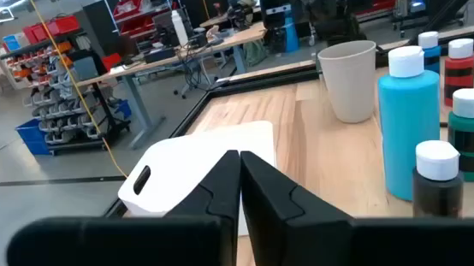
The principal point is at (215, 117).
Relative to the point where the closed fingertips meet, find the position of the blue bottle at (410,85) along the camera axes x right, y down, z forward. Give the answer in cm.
(16.3, -4.7, 13.4)
